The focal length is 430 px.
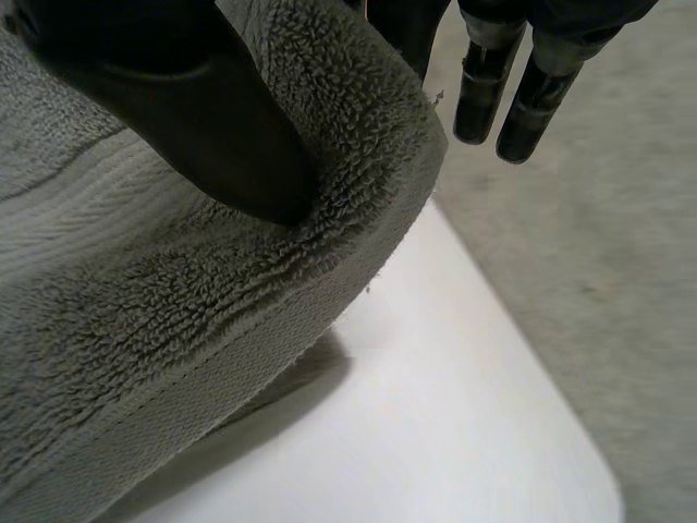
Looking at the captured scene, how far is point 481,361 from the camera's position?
475 mm

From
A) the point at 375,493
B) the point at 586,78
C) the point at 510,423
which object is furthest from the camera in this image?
the point at 586,78

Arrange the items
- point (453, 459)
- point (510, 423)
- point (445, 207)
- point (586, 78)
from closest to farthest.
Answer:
point (453, 459) < point (510, 423) < point (586, 78) < point (445, 207)

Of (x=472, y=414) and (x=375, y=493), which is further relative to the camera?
(x=472, y=414)

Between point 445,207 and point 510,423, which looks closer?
point 510,423

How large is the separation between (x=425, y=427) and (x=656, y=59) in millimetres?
492

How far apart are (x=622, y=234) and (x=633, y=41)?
0.227m

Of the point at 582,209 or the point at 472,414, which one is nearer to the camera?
the point at 472,414

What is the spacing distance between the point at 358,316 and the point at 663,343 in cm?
40.6

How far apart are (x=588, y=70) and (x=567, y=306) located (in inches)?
11.83

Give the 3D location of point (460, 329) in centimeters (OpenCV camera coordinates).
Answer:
(12.9, 8.0, 48.0)

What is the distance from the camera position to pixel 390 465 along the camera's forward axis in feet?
0.954

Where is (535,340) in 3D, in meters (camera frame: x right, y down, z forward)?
(0.266, 0.115, 0.596)

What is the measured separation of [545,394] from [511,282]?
0.154m

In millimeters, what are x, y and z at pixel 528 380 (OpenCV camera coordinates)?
(230, 153, 534)

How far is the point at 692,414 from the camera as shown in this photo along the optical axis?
0.504 m

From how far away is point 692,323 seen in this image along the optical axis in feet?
1.626

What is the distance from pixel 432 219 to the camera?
617 millimetres

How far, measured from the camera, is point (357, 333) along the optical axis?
0.350 metres

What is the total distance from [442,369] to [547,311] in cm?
25.7

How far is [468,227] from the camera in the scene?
63.3cm

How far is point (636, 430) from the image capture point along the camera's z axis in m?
0.538

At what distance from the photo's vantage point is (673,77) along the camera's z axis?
1.583 feet
